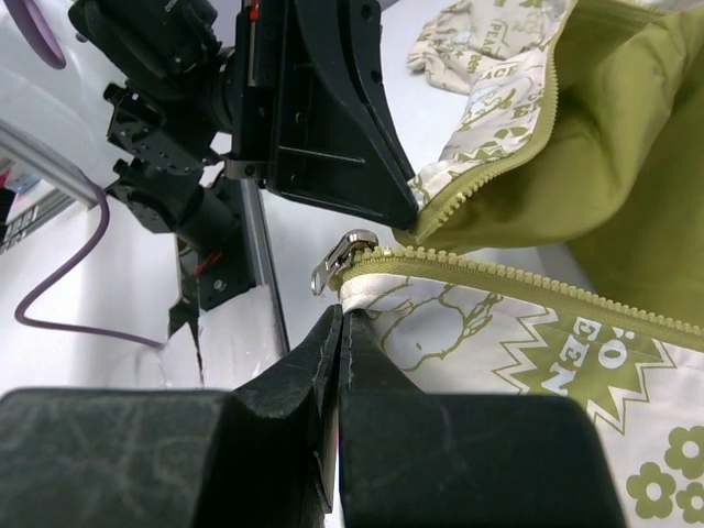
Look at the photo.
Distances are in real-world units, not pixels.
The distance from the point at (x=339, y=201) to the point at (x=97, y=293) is 54.7 centimeters.
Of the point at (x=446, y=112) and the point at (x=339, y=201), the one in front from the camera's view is the point at (x=339, y=201).
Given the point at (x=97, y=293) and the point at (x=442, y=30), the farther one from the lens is the point at (x=97, y=293).
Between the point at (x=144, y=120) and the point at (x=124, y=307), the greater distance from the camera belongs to the point at (x=124, y=307).
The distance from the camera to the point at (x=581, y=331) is 14.9 centimeters.
